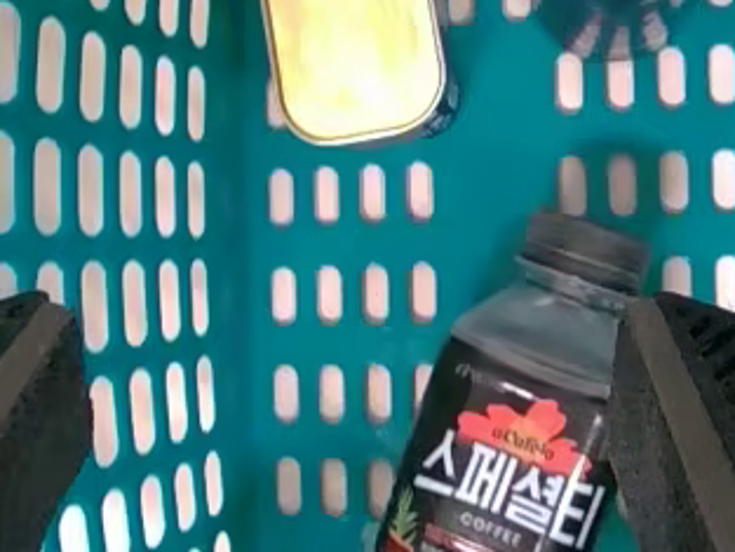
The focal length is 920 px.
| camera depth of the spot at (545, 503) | 26.5cm. |
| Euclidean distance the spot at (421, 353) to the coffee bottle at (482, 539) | 8.9cm. |
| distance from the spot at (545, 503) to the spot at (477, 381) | 4.0cm. |
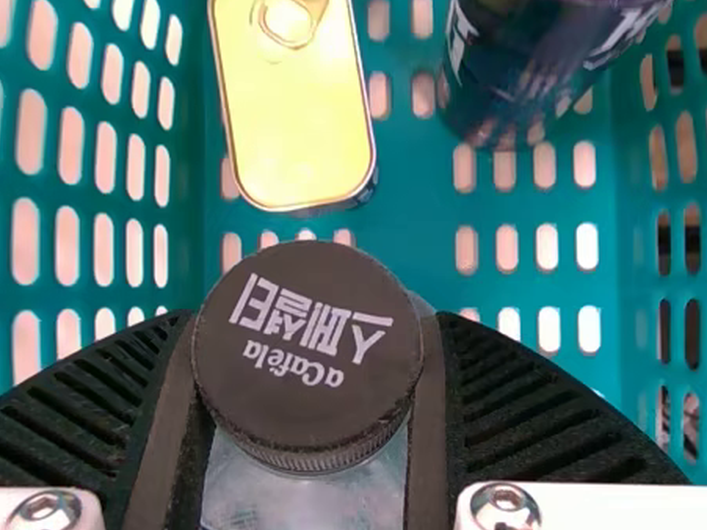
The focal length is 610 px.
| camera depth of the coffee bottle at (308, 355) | 10.3cm. |
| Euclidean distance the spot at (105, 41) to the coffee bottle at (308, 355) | 17.3cm. |
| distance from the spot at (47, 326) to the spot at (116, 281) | 3.9cm. |
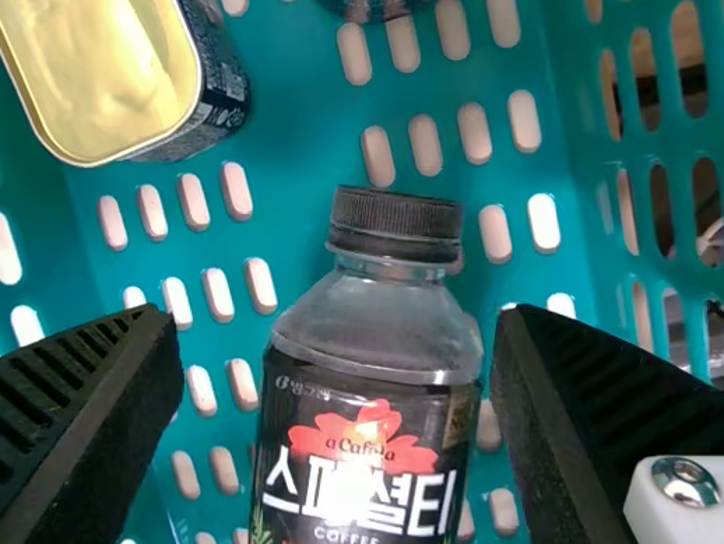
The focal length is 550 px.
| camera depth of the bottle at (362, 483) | 14.5cm. |
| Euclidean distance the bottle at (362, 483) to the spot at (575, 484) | 8.3cm. |
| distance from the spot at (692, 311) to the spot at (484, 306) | 7.8cm. |
